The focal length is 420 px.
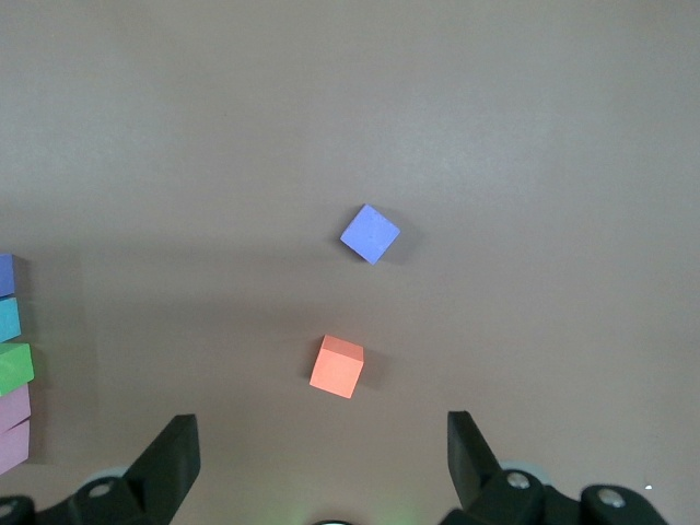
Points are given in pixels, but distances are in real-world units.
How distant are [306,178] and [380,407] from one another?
37.1cm

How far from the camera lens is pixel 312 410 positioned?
2.213ft

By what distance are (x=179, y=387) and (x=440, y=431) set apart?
422 mm

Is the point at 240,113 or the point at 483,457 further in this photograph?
the point at 240,113

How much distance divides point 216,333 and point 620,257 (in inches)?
24.28

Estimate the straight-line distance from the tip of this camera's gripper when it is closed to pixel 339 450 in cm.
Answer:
57.4

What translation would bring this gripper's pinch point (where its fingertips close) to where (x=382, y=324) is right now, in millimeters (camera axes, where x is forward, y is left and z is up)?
(481, -56, -32)

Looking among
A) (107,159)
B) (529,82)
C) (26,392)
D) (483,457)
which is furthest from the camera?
(26,392)

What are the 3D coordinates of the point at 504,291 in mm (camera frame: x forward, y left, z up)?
(629, -226, -41)

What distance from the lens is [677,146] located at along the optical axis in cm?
58.3

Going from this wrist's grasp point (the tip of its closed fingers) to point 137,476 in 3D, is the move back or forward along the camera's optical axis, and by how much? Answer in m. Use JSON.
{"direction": "back", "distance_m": 0.050}

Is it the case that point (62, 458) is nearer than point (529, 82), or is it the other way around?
point (529, 82)

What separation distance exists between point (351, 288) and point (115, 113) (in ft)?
1.401

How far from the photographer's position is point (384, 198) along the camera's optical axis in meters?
0.613

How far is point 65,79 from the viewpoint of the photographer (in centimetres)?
60.2

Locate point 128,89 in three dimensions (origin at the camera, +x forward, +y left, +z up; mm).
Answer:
(601, 321, 251)

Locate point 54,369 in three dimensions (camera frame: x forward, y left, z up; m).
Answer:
(0.679, 0.484, -0.170)

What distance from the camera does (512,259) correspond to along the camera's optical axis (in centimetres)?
62.0

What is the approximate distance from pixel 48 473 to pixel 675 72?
3.744ft

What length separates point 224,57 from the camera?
23.14 inches

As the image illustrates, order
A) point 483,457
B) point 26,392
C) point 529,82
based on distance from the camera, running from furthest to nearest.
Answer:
point 26,392
point 529,82
point 483,457

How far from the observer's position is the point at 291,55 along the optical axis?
0.584 meters

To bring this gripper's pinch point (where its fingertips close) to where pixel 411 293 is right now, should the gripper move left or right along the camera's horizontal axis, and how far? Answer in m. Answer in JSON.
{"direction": "right", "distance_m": 0.099}

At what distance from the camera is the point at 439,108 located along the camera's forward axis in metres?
0.588

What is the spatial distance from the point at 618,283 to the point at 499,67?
1.173 feet

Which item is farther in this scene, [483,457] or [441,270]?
[441,270]

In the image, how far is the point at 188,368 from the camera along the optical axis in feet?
2.197
